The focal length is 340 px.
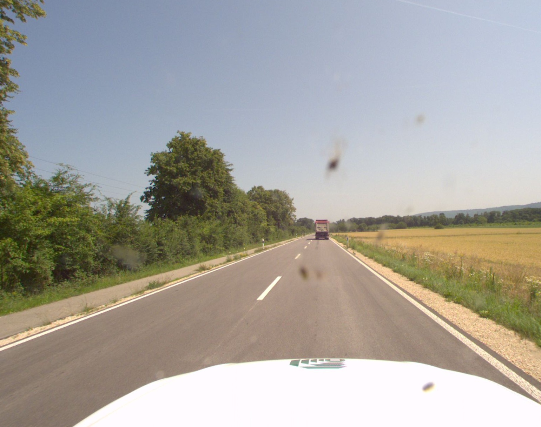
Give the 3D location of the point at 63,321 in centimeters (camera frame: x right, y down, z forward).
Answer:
(-441, 233, 790)

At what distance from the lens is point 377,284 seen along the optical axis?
9417 millimetres

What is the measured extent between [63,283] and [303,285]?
9.46 meters

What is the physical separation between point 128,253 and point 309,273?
989 cm

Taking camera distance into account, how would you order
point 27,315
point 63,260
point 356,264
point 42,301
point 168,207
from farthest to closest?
point 168,207
point 356,264
point 63,260
point 42,301
point 27,315

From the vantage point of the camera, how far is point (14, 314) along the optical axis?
9.61m

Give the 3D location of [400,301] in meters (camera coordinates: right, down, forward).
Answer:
(2.81, 1.87, 6.94)

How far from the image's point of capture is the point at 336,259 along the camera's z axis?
1794 centimetres

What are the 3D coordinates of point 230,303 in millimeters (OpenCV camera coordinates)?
(-837, 1982, 7663)

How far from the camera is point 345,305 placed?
22.1ft

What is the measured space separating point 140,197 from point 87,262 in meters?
22.1

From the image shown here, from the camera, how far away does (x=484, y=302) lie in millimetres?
6295

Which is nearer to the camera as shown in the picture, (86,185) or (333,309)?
(333,309)

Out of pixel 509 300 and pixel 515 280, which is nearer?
pixel 509 300

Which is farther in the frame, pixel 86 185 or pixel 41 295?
pixel 86 185

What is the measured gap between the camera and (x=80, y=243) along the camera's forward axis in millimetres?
15099

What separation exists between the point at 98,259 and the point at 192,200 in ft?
67.1

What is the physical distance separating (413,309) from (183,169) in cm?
3057

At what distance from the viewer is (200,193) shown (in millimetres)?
34253

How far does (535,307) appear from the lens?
588 centimetres

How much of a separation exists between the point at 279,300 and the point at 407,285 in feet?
13.7

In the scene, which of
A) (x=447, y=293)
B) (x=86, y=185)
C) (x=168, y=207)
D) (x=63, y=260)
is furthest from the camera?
(x=168, y=207)

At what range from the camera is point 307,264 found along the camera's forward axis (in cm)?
1598
